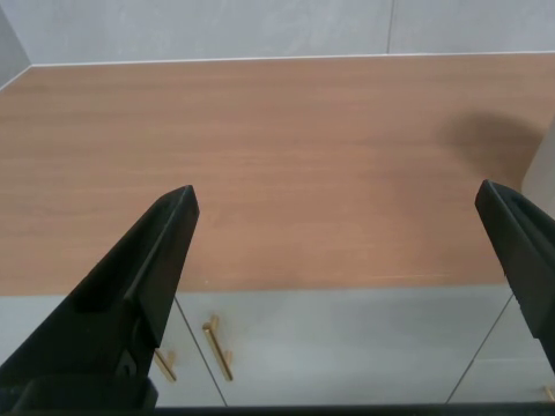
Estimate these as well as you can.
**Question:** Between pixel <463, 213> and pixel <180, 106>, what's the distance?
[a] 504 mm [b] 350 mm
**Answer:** [a] 504 mm

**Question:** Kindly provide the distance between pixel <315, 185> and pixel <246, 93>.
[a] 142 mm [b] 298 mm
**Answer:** [b] 298 mm

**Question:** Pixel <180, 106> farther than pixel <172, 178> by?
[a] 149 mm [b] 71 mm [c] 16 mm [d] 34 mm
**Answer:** [a] 149 mm

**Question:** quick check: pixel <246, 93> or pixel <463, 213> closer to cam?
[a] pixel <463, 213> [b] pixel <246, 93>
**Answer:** [a] pixel <463, 213>

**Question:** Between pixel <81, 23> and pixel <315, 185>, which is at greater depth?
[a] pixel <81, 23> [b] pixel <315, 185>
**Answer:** [a] pixel <81, 23>

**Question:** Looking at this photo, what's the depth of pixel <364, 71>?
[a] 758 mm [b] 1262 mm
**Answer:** [a] 758 mm

